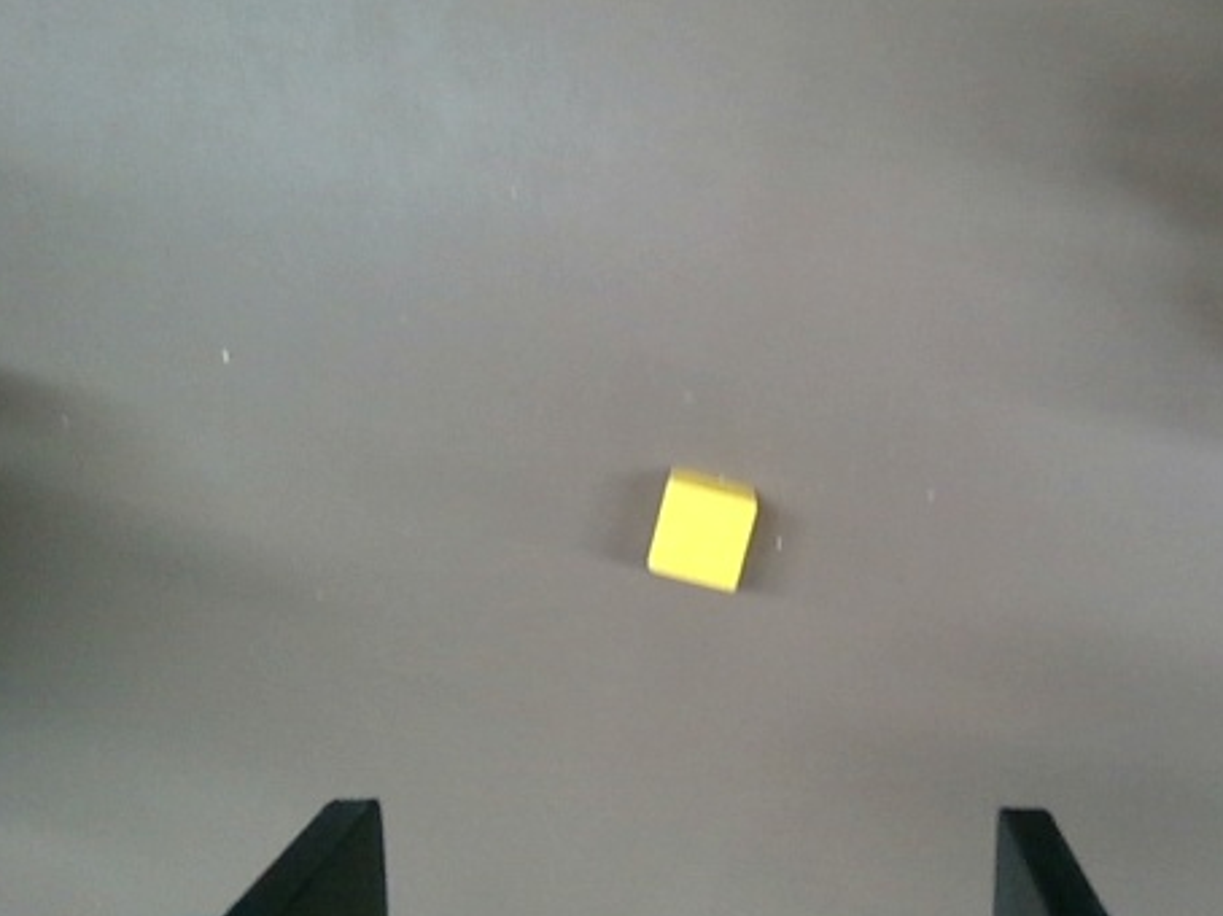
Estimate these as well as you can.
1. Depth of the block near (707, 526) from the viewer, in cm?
55.9 cm.
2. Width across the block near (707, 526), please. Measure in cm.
Best guess: 4.9 cm.
